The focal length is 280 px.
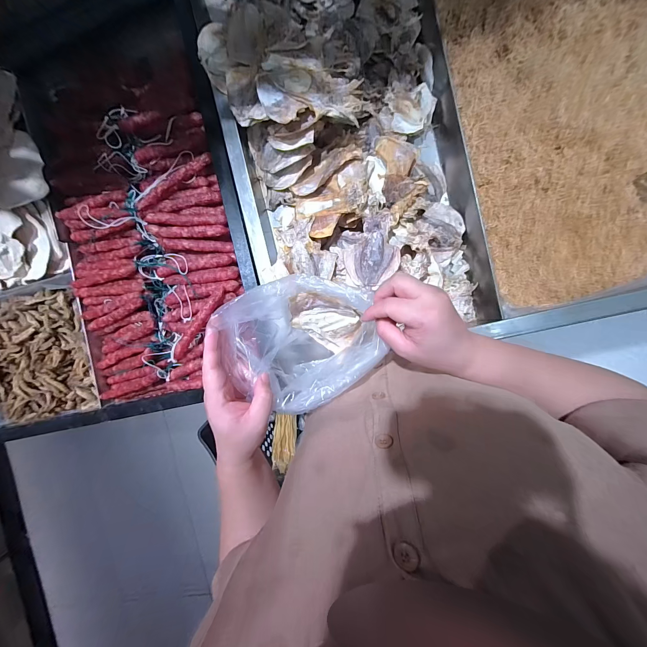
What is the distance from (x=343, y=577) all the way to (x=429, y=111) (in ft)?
2.085

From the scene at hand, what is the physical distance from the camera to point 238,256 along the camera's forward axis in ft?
1.745

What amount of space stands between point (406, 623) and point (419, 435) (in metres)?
0.114

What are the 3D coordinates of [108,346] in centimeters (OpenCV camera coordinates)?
(-46.9, 5.1, 60.0)

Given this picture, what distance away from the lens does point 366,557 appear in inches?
7.12

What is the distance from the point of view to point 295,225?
505mm

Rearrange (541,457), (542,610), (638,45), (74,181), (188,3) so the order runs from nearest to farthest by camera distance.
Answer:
(542,610), (541,457), (638,45), (188,3), (74,181)

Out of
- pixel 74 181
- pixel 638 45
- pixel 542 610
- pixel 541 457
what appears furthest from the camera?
pixel 74 181

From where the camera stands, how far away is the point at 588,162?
447mm

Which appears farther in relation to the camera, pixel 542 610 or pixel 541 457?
pixel 541 457

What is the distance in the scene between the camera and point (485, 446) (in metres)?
0.206

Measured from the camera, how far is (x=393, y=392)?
31.9 cm

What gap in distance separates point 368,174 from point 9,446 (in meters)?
2.492

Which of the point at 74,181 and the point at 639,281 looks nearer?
the point at 639,281

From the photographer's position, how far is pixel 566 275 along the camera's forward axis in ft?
1.561

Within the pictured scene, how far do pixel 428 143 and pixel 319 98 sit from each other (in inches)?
8.68

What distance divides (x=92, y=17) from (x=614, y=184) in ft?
3.453

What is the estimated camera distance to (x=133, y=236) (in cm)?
56.1

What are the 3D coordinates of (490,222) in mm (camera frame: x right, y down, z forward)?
(299, -181, 495)

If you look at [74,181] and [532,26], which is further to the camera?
[74,181]

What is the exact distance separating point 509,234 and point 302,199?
1.244 feet

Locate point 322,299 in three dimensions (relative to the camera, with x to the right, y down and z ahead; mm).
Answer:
(-2, -31, 358)

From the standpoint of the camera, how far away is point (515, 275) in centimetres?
50.0
